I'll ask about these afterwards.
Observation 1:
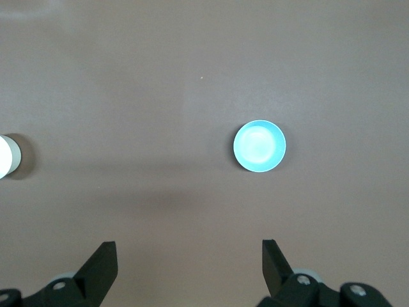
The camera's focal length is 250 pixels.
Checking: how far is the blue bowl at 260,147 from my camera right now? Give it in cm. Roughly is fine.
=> Around 61 cm.
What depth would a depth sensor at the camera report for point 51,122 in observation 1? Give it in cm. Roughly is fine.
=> Around 62 cm.
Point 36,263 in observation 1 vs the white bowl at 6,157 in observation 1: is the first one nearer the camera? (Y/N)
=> N.
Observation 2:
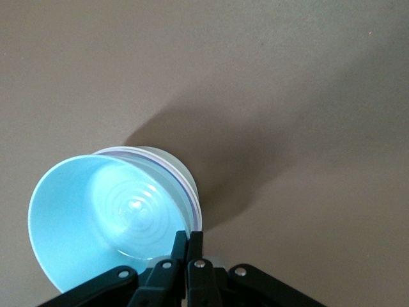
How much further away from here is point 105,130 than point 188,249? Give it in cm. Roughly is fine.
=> Around 9 cm.
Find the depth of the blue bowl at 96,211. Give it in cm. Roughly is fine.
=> Around 21 cm.
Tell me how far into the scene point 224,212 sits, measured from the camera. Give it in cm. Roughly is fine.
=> Around 23 cm.
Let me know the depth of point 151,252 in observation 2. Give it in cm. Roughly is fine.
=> Around 21 cm.
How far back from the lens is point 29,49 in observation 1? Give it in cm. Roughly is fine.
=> Around 61 cm.
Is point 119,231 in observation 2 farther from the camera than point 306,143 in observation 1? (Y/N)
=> N.
